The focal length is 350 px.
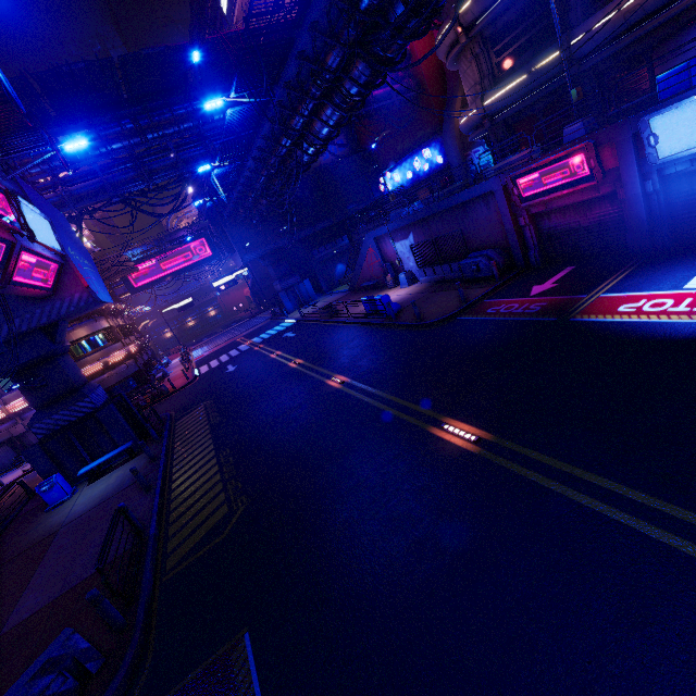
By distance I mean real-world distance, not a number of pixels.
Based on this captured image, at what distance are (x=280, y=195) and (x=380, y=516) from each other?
27.3 metres

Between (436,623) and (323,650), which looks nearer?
(436,623)

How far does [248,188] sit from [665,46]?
24.7 metres

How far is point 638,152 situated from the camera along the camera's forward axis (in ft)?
39.6

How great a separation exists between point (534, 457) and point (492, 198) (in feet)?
49.0

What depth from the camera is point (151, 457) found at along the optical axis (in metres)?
15.4

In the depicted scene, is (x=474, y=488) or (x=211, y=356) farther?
(x=211, y=356)

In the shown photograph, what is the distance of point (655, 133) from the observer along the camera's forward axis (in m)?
11.1

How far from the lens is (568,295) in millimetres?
12984

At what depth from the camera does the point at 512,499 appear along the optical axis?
6.25 m

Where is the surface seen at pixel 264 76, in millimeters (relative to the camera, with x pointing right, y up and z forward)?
(-2846, 9283, 11906)

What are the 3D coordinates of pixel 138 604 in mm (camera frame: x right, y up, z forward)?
(-4625, -5658, 7688)

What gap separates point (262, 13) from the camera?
37.1ft

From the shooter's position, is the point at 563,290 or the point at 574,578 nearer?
the point at 574,578

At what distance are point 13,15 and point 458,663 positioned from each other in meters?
115

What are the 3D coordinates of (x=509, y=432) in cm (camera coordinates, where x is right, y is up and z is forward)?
(363, -189, 782)

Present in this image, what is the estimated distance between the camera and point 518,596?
4840 mm

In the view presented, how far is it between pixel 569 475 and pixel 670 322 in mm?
5854

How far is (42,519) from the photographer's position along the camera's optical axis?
15.0 metres

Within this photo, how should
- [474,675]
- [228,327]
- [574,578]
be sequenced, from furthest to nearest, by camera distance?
[228,327] → [574,578] → [474,675]

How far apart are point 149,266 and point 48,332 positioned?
39065 mm

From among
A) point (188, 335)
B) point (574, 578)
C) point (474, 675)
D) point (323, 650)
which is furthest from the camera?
point (188, 335)

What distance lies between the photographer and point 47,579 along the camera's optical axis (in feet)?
33.9
